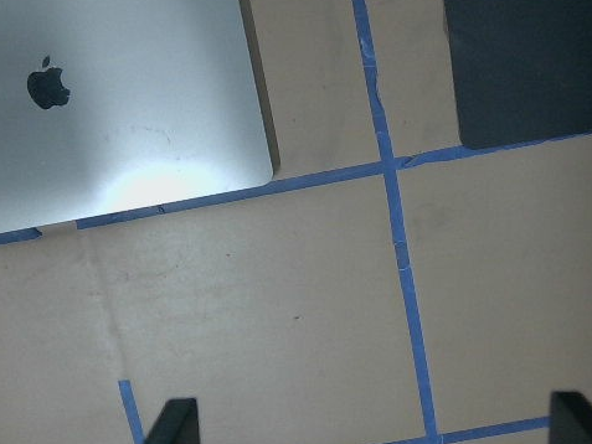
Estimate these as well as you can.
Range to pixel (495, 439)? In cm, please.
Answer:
About 48.4 cm.
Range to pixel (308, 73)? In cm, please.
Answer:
About 42.2 cm.
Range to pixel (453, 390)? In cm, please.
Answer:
About 47.5 cm.
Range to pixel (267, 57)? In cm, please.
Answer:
About 42.1 cm.
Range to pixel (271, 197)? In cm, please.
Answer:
About 44.5 cm.
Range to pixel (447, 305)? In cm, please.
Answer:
About 45.8 cm.
